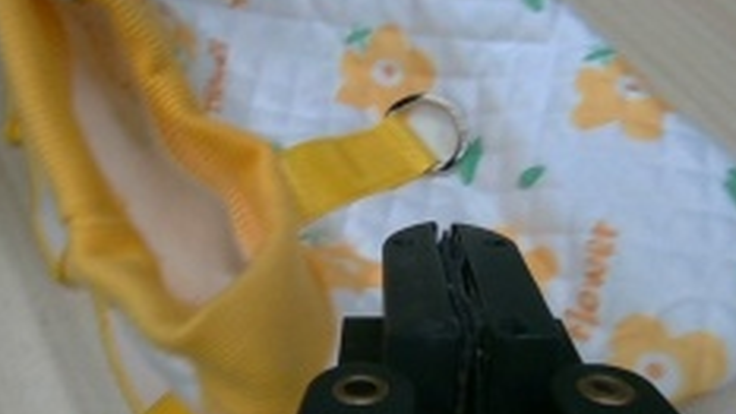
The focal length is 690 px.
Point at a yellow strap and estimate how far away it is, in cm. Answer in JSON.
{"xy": [342, 169], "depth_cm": 19.3}
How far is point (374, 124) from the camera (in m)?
0.201
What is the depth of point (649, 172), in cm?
17.1
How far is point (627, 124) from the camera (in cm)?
17.7
